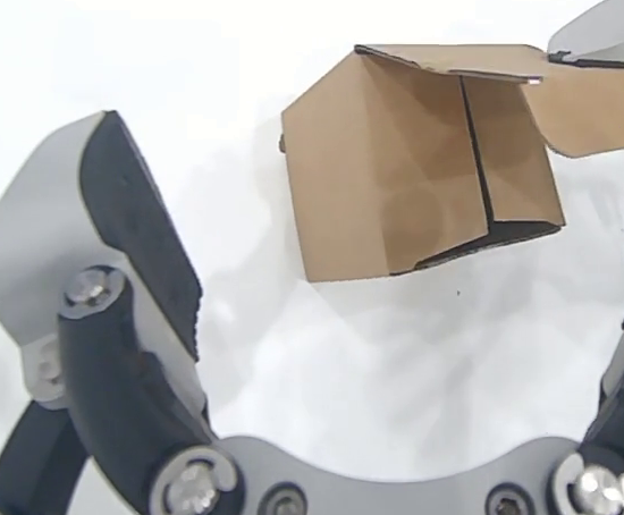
> From the viewpoint of this shot, is the carton at (396,190) under 30 centimetres away? Answer in JSON.
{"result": true}
> From the viewpoint of this shot, is the surface at (108,435) under 3.6 centimetres away? Answer in JSON.
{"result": false}
> From the viewpoint of this shot, is the surface at (395,413) under 36 centimetres away? Answer in JSON.
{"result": true}
> From the viewpoint of this shot, is the surface at (116,511) under 11 centimetres away? Answer in JSON.
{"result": false}
> From the viewpoint of this shot, is the surface at (540,276) under 20 centimetres away? Answer in JSON.
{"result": false}
> From the viewpoint of this shot, is the surface at (559,494) under 2 centimetres away? Answer in JSON.
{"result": false}
> What's the length of the vector from the surface at (395,413) to the carton at (396,190)? Give it in cm. Answer in JSON.
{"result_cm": 12.4}
> Tell me the distance from the camera to the surface at (464,404). Give it in cm. Answer in JSON.
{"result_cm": 27.8}
